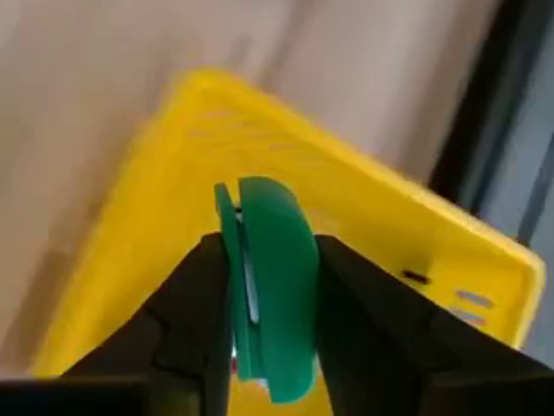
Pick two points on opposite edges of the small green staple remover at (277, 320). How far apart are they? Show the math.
Real size ~ 4.0 cm
Edges: (261, 176), (287, 403)
Size in pixels = sqrt((287 - 261)**2 + (403 - 176)**2) = 228 px
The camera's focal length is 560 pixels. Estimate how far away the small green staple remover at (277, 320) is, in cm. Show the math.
Distance from the camera = focal length * real size / size in pixels = 560 * 4.0 / 228 = 9.8 cm
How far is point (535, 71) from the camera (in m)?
0.255
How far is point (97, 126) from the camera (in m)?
0.175
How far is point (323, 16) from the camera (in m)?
0.212
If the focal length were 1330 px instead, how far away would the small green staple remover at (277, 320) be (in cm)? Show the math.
Distance from the camera = focal length * real size / size in pixels = 1330 * 4.0 / 228 = 23.3 cm
